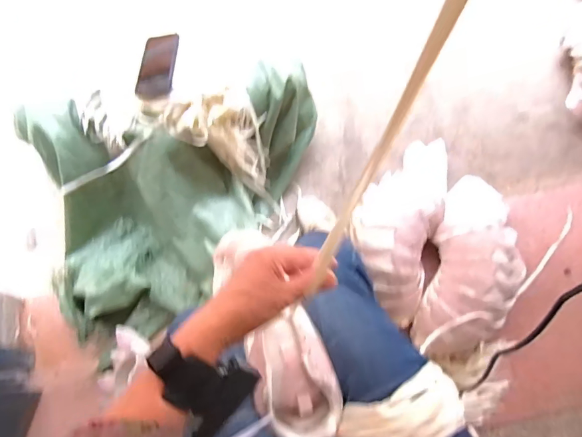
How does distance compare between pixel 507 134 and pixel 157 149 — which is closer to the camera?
pixel 157 149

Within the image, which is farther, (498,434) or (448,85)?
(448,85)

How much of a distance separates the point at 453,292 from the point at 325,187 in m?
0.454

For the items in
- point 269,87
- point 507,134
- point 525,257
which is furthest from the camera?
point 507,134

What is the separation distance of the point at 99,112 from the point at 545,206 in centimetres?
114.1

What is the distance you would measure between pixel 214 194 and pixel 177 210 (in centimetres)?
9.4

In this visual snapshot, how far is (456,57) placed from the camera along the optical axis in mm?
1227

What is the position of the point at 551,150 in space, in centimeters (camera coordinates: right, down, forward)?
(75.5, -19.8, 116.3)

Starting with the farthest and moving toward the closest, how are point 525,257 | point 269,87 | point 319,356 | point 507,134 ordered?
point 507,134
point 525,257
point 269,87
point 319,356

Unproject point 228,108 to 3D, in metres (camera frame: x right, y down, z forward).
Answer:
(-0.137, -0.241, 0.889)

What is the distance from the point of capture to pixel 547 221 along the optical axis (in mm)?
1058

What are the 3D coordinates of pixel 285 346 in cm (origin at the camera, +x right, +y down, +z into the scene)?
(-0.7, 15.7, 50.0)

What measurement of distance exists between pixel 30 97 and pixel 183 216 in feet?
1.388

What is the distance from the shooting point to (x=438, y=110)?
124.3cm

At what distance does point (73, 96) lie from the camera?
2.999 feet

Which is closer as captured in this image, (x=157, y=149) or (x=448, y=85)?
(x=157, y=149)

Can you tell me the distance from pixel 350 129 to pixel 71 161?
0.755 metres

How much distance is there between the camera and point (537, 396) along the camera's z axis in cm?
90.8

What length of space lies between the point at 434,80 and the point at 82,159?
1.014 m

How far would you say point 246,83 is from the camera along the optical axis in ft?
3.057

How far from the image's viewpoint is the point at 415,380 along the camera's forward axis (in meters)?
0.493

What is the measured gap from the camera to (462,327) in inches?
32.47

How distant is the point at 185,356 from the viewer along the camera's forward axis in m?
0.302
